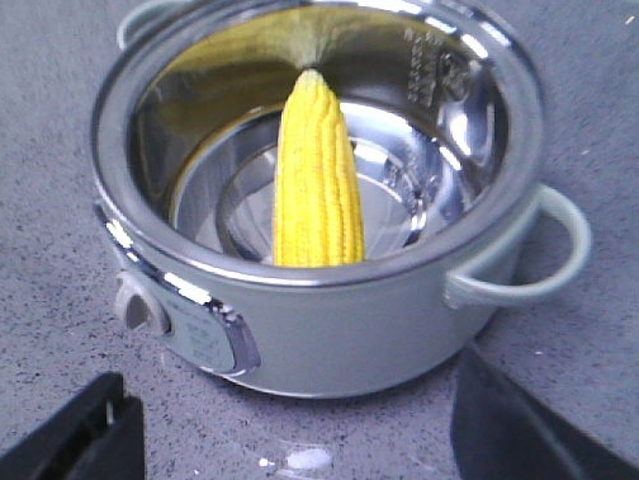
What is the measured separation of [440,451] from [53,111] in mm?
422

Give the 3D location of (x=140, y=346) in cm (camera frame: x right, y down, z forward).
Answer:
(-11.6, 6.8, 39.8)

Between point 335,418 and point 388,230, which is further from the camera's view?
point 388,230

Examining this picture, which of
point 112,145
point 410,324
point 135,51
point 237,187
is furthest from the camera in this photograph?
point 237,187

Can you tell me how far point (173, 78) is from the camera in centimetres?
37.4

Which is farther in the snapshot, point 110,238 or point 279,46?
point 279,46

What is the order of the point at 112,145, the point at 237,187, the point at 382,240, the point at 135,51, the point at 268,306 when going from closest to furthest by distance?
the point at 268,306 < the point at 112,145 < the point at 135,51 < the point at 382,240 < the point at 237,187

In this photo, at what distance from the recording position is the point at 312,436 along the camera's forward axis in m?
0.359

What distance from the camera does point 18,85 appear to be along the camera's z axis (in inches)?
22.12

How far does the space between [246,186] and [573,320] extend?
0.229 meters

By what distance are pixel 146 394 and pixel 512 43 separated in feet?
0.955

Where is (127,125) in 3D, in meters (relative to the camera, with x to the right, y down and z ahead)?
(-0.105, -0.063, 0.337)

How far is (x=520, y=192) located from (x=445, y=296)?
0.056 m

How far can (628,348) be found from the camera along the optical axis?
1.271 feet

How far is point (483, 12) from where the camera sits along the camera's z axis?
0.363 metres

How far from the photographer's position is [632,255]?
428 millimetres

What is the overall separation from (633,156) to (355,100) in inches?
8.48

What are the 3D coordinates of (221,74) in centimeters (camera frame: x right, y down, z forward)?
(-6.3, -10.7, 40.0)

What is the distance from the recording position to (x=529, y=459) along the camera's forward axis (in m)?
0.086

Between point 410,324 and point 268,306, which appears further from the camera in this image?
point 410,324

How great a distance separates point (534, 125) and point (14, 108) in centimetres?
44.6

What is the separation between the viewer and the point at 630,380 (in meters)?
0.376

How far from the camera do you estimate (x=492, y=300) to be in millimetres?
274
